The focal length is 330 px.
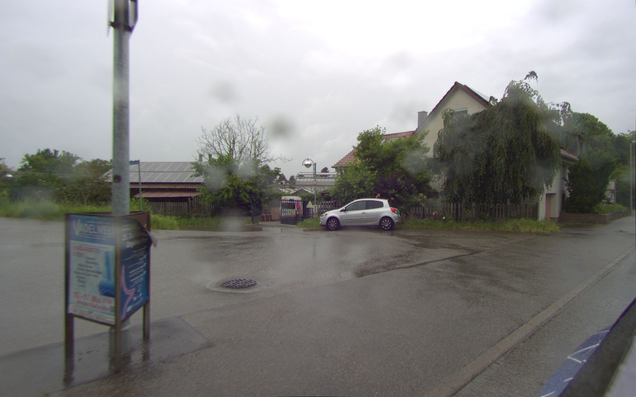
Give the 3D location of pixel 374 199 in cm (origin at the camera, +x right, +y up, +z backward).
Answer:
(290, -23, -1566)

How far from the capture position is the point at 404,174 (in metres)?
18.8

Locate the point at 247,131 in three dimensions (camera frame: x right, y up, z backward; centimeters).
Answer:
(-630, 575, -3111)

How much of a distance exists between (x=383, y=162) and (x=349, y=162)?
400cm

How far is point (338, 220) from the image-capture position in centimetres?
1598

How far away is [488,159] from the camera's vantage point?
16037mm

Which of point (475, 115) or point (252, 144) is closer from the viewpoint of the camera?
point (475, 115)

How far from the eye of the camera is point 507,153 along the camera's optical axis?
14.9 meters

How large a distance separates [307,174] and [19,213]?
45416mm

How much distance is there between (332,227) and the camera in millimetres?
16033

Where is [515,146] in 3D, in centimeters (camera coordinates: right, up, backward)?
(927, 212, -1508)

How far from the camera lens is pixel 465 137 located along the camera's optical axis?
16751 mm

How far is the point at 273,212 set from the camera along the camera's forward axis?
36.1 m

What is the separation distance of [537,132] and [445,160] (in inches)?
184

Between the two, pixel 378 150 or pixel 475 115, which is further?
pixel 378 150

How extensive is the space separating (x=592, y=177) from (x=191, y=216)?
81.9 ft

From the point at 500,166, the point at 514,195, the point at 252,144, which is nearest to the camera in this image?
the point at 500,166

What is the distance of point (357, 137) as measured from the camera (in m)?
20.9

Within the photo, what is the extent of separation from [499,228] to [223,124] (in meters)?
24.9

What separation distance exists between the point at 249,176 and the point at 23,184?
62.7ft

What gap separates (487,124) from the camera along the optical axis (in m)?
16.3

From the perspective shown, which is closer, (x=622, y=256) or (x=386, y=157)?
(x=622, y=256)

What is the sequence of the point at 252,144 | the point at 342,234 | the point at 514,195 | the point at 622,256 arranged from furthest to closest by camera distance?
the point at 252,144 > the point at 514,195 > the point at 342,234 > the point at 622,256
